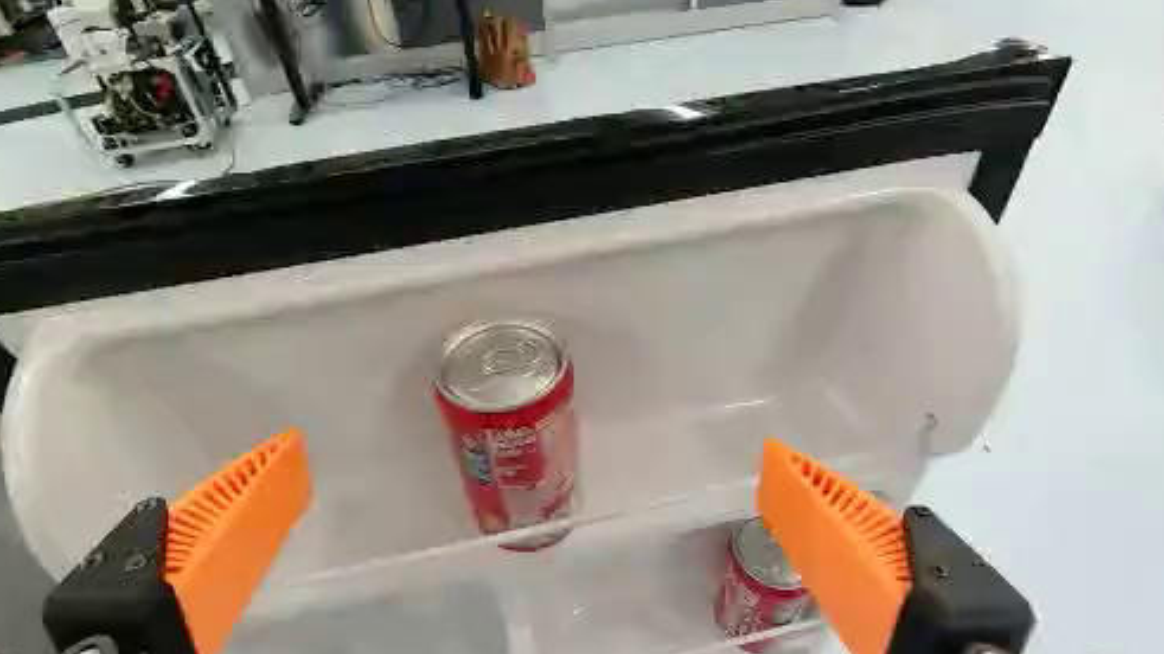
the can at (503,389) real width = 1.9 in
the can at (503,389) max extent = 3.7 in
